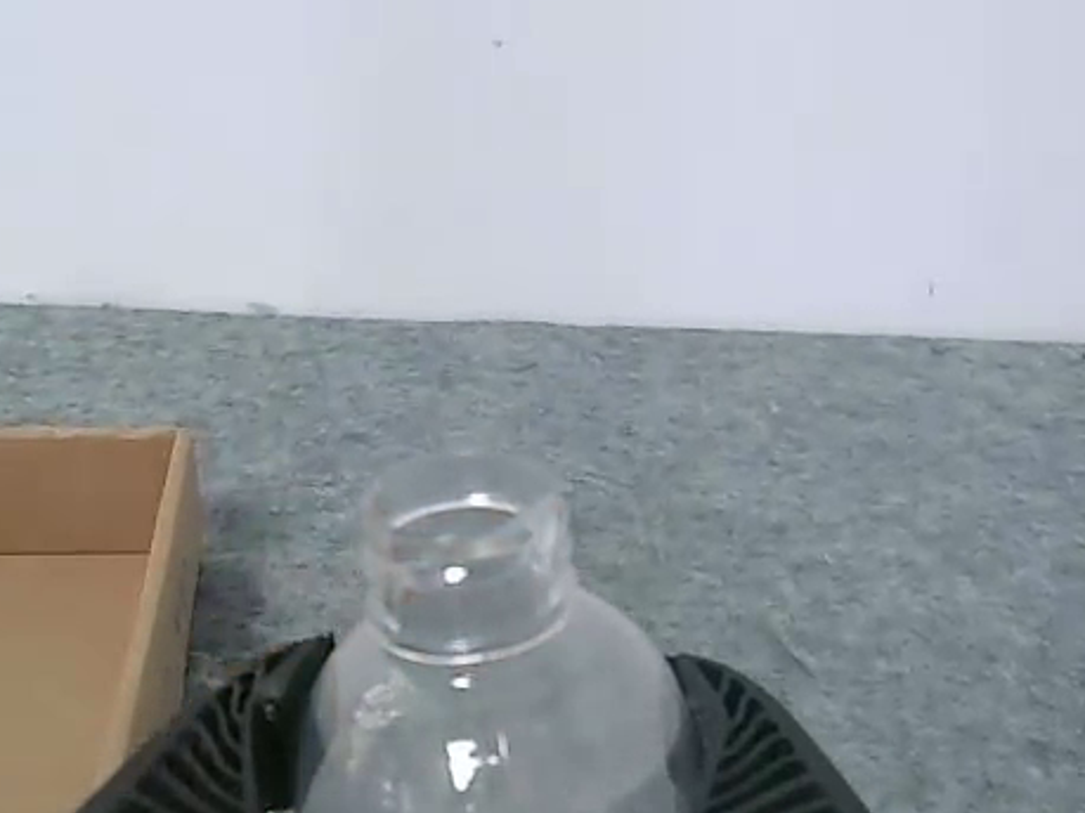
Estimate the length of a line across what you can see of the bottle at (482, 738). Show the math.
Actual size ≈ 4.1 cm
Opposite edges: (303, 738), (693, 738)
Size in pixels = 693 − 303 = 390 px
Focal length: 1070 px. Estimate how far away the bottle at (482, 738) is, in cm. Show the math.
Depth = focal length × actual size ÷ size in pixels = 1070 × 4.1 ÷ 390 = 11.2 cm
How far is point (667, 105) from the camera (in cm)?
41.7
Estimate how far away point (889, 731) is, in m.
0.299
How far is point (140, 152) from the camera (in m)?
0.432
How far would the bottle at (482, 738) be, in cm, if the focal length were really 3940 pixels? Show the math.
Depth = focal length × actual size ÷ size in pixels = 3940 × 4.1 ÷ 390 = 41.4 cm
